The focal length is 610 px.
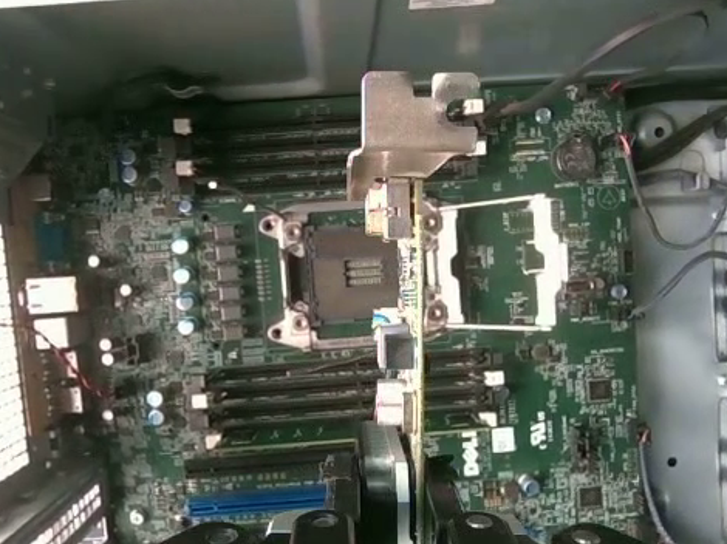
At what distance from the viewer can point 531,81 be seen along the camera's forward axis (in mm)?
313

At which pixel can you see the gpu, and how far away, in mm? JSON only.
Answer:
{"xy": [407, 149], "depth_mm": 131}

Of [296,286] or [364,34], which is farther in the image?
[296,286]

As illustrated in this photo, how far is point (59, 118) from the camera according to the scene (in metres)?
0.31

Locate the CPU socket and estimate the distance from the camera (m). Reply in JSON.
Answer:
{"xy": [337, 275], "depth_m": 0.315}

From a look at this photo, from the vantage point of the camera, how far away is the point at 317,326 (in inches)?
12.43

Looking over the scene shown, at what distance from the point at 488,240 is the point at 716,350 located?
149 mm

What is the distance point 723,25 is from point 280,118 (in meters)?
0.20

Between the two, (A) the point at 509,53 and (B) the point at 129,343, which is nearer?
(A) the point at 509,53

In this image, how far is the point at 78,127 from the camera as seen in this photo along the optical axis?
12.29 inches

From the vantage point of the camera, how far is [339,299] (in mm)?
316

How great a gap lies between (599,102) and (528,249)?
8.5 centimetres

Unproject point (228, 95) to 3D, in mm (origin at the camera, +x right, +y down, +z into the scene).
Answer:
(-68, -89, 311)

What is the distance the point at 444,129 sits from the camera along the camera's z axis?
132 mm

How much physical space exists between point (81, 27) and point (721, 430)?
0.37 meters

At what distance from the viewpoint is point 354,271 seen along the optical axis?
316mm

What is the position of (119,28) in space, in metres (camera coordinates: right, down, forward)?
(-0.087, -0.087, 0.219)

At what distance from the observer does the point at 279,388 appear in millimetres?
314

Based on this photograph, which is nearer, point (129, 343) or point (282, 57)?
point (282, 57)
